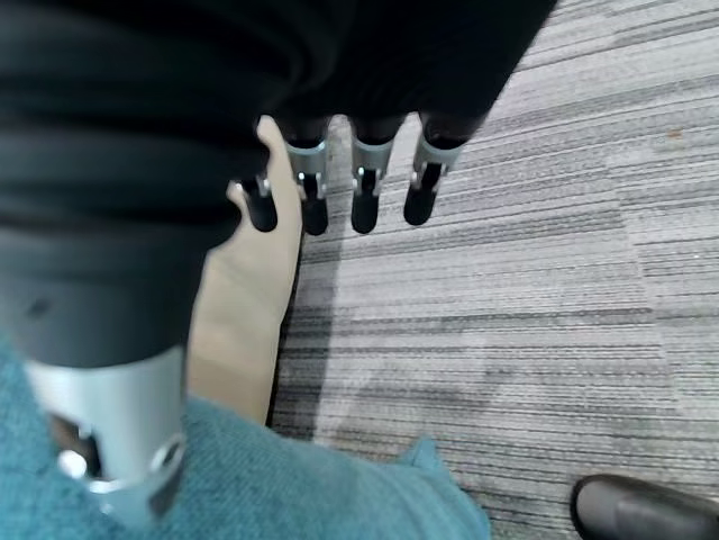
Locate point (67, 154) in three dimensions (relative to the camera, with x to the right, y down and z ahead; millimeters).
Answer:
(-33, -16, 43)

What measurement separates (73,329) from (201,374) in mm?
265

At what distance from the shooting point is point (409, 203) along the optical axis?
15.9 centimetres

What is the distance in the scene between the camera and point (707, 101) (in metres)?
0.430

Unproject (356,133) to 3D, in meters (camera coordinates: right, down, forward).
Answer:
(0.005, -0.057, 0.133)

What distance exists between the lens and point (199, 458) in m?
0.088

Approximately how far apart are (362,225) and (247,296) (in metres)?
0.207

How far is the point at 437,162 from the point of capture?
129mm

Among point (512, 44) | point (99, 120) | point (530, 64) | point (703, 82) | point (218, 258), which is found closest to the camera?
point (99, 120)

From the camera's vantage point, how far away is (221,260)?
32.4cm

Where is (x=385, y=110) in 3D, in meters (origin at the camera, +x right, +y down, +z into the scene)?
(0.010, -0.042, 0.084)

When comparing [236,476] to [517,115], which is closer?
[236,476]

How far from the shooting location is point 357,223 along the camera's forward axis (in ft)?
0.612

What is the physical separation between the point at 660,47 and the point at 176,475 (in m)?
0.738

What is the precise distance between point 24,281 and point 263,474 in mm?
78

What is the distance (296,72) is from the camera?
0.190ft

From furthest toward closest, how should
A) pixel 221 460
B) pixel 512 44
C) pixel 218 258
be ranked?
1. pixel 218 258
2. pixel 221 460
3. pixel 512 44

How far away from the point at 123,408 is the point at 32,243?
0.094 ft

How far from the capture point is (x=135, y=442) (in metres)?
0.061

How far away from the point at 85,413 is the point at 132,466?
0.014 meters

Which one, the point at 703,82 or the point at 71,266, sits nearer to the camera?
the point at 71,266

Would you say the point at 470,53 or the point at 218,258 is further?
the point at 218,258

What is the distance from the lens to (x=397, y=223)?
0.516m
